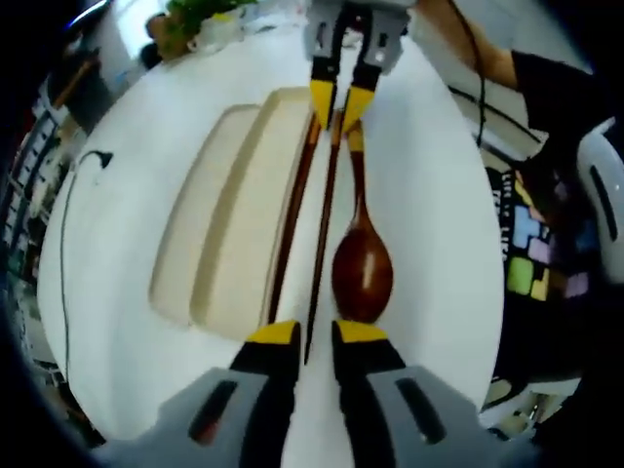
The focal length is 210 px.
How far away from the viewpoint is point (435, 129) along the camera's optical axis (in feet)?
0.628

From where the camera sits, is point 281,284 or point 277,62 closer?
point 281,284

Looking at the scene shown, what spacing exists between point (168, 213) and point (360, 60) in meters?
0.222

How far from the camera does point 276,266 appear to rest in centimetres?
12.8

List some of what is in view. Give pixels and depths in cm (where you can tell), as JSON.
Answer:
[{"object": "black printed shirt", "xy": [546, 195]}, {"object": "round white table", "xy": [429, 195], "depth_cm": 15.7}, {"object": "brown wooden spoon", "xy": [362, 272], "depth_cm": 11.8}, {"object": "potted plant", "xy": [195, 15]}, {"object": "black cable", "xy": [104, 158]}, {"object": "beige cutlery case", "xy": [248, 215], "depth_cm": 15.2}]

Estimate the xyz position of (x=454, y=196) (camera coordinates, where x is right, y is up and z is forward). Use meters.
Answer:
(0.126, 0.033, 0.156)

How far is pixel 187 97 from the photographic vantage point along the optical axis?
0.256 meters

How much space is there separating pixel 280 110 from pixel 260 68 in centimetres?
18.1

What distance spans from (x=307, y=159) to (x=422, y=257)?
0.405 feet

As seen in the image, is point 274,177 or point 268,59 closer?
point 274,177

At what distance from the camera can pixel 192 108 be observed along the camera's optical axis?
0.763ft

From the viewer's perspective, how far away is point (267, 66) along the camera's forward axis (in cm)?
27.1

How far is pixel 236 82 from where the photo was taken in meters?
0.253

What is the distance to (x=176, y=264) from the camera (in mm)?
140

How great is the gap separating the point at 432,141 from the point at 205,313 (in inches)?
10.32

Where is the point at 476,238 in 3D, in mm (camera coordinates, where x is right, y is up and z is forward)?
(139, -6, 141)

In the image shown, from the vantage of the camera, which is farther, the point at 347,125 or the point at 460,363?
the point at 347,125

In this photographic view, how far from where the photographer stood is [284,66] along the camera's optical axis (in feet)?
0.868
